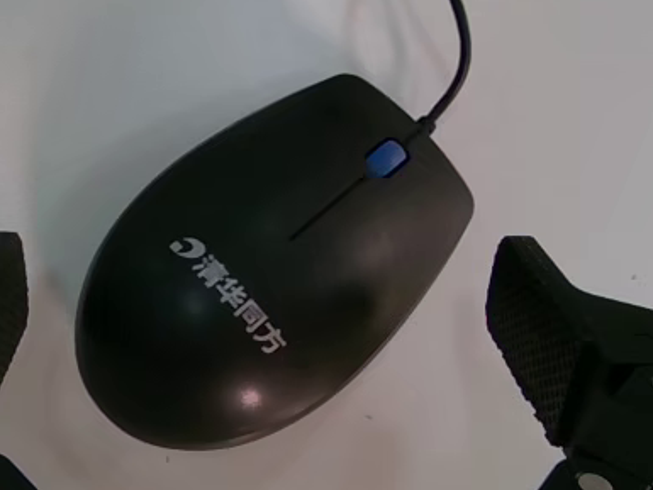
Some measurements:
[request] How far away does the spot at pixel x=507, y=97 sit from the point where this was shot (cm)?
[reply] 27.1 cm.
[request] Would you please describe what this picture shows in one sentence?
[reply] A black wired computer mouse with a blue scroll wheel and Chinese lettering lies on a white surface, with black gripper fingers visible at the left and right edges.
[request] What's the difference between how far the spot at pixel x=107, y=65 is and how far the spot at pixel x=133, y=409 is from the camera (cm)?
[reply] 6.0 cm.
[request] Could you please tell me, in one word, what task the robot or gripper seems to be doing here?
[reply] Grasping
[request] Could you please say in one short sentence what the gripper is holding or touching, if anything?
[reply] The gripper does not appear to be holding or touching anything.
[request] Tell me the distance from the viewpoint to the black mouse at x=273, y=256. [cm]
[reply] 16.8 cm.
